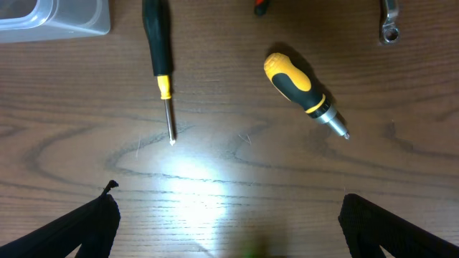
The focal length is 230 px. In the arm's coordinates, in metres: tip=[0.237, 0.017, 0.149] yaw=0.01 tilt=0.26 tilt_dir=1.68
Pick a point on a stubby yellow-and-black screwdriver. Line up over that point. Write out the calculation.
Stubby yellow-and-black screwdriver: at (289, 79)
Where the gripper would land: (232, 135)
Offset right in the picture ≈ 0.052 m
Offset up in the picture ≈ 0.058 m
Picture right, in the arm's axes = (cos(yaw), sin(yaw)) = (cos(0.01), sin(0.01)) = (1.000, 0.010)
Picture up, in the arm's axes = (-sin(yaw), cos(yaw)) = (-0.010, 1.000)
Move = offset right · picture right + offset up · picture up = 0.052 · (1.000, 0.010) + 0.058 · (-0.010, 1.000) = (0.051, 0.059) m
New position = tip + move = (0.237, 0.017) + (0.051, 0.059) = (0.288, 0.076) m
Length of the move = √(0.051² + 0.059²) = 0.078 m
Lined up to begin with (within 0.02 m)? 0.078 ≥ 0.02, so no
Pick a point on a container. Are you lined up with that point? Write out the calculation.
Container: at (36, 20)
Where the gripper would land: (232, 135)
Offset right in the picture ≈ -0.125 m
Offset up in the picture ≈ 0.092 m
Picture right, in the arm's axes = (cos(yaw), sin(yaw)) = (cos(0.01), sin(0.01)) = (1.000, 0.010)
Picture up, in the arm's axes = (-sin(yaw), cos(yaw)) = (-0.010, 1.000)
Move = offset right · picture right + offset up · picture up = -0.125 · (1.000, 0.010) + 0.092 · (-0.010, 1.000) = (-0.126, 0.091) m
New position = tip + move = (0.237, 0.017) + (-0.126, 0.091) = (0.111, 0.108) m
Length of the move = √((-0.126)² + 0.091²) = 0.155 m
Lined up (within 0.02 m)? 0.155 ≥ 0.02, so no
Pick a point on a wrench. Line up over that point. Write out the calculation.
Wrench: at (389, 34)
Where the gripper would land: (232, 135)
Offset right in the picture ≈ 0.152 m
Offset up in the picture ≈ 0.102 m
Picture right, in the arm's axes = (cos(yaw), sin(yaw)) = (cos(0.01), sin(0.01)) = (1.000, 0.010)
Picture up, in the arm's axes = (-sin(yaw), cos(yaw)) = (-0.010, 1.000)
Move = offset right · picture right + offset up · picture up = 0.152 · (1.000, 0.010) + 0.102 · (-0.010, 1.000) = (0.151, 0.104) m
New position = tip + move = (0.237, 0.017) + (0.151, 0.104) = (0.388, 0.121) m
Length of the move = √(0.151² + 0.104²) = 0.183 m
Lined up to begin with (within 0.02 m)? 0.183 ≥ 0.02, so no
